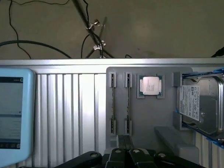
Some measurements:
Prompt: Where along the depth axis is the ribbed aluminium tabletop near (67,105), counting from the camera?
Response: Depth: 36.5 centimetres.

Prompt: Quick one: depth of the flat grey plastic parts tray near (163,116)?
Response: Its depth is about 34.8 centimetres.

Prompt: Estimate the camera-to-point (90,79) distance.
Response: Point (90,79) sits about 36.4 centimetres away.

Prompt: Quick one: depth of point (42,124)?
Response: 36.4 centimetres or so.

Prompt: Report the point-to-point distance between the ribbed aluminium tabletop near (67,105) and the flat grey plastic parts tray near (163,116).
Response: Roughly 23.7 centimetres.

